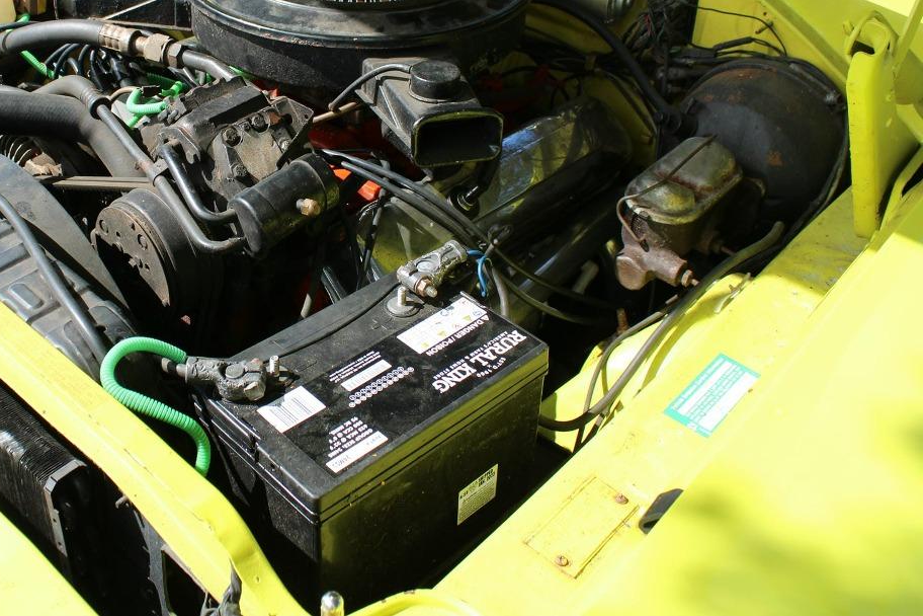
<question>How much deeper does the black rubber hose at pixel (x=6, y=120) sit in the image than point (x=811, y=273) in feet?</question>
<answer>About 1.3 feet.</answer>
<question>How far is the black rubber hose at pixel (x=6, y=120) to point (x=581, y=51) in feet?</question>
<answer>That's roughly 2.4 feet.</answer>
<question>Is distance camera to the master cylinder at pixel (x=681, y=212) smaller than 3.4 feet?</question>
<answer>No.</answer>
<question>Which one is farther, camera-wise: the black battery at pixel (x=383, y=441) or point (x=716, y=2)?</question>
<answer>Point (x=716, y=2) sits farther back.</answer>
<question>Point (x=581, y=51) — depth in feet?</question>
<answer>Looks like 6.1 feet.</answer>
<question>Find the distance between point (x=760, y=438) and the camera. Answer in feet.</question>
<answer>Depth: 3.7 feet.</answer>
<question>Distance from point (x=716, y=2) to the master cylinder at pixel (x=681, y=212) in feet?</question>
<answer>Roughly 1.3 feet in a straight line.</answer>
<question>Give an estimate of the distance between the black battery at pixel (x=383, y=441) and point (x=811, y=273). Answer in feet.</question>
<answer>That's roughly 1.5 feet.</answer>
